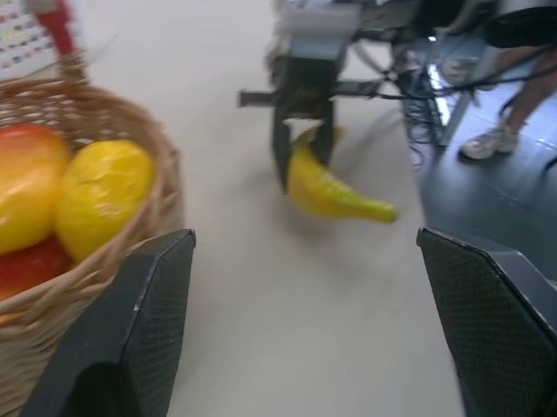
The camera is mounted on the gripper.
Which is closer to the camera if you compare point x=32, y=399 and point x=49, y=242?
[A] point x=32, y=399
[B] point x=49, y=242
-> A
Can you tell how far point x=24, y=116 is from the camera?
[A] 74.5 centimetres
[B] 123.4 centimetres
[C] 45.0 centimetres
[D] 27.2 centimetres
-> D
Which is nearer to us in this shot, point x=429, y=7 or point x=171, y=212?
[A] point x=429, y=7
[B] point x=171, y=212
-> B
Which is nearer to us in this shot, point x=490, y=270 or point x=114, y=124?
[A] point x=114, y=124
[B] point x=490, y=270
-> B
